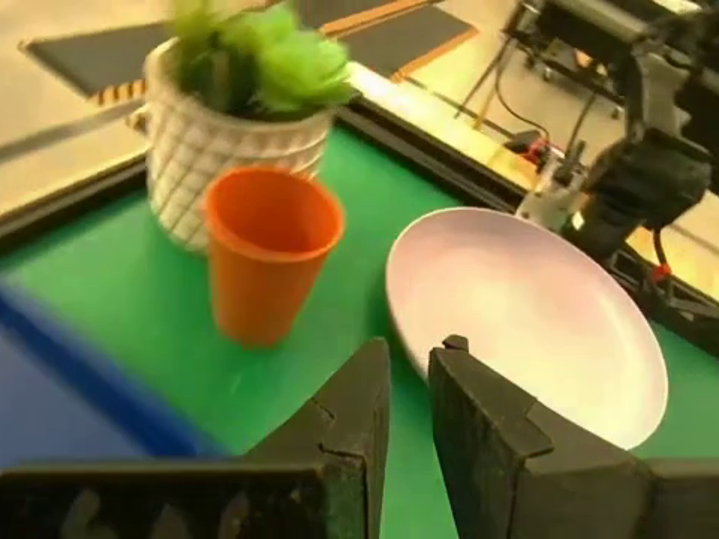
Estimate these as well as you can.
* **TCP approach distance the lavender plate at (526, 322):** 0.30 m.
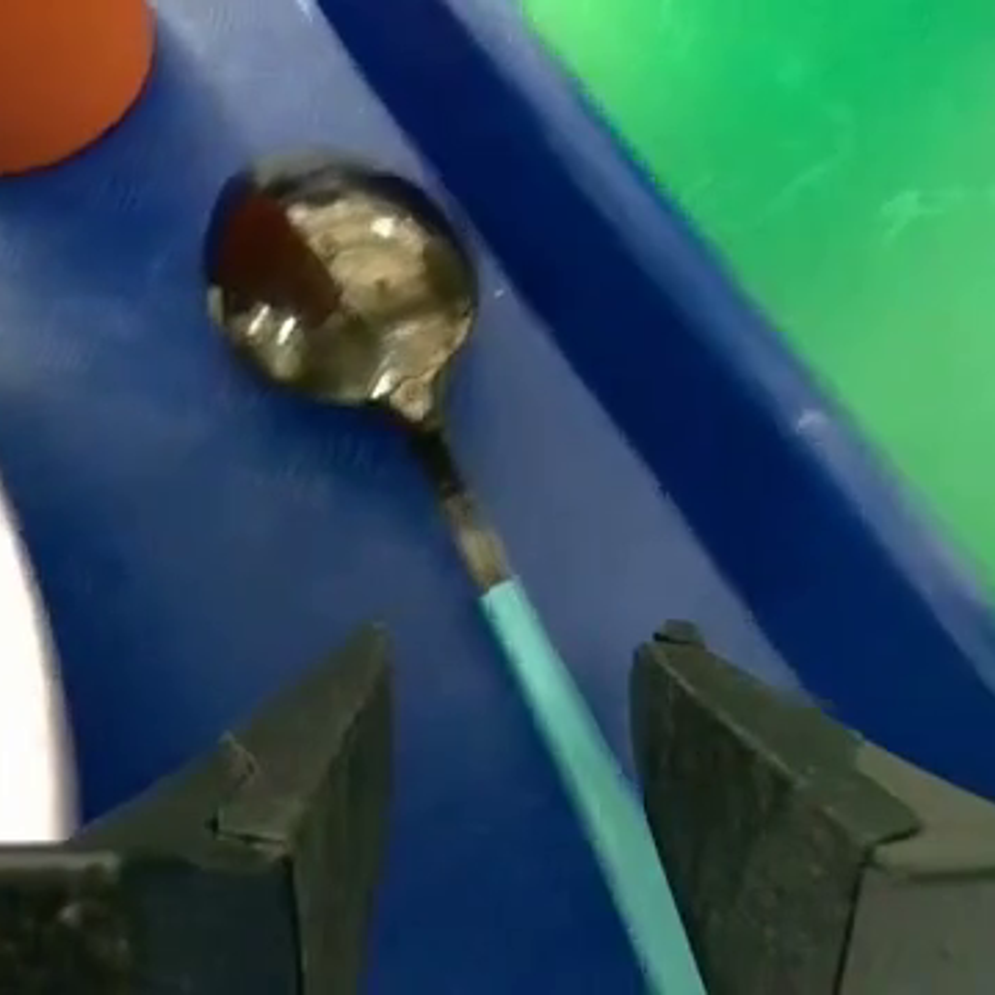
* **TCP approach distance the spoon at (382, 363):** 0.05 m.
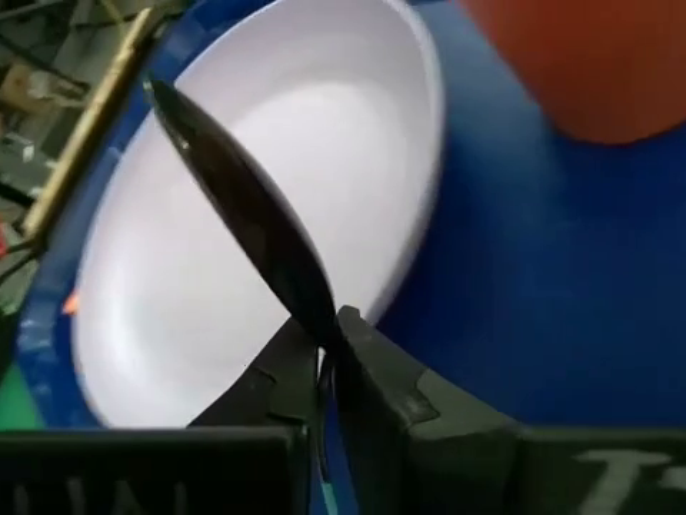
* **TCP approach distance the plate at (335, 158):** 0.16 m.
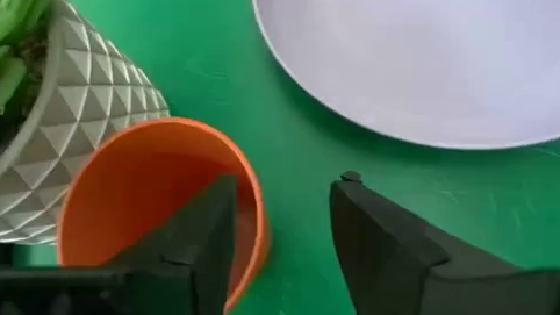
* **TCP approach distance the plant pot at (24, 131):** 0.03 m.
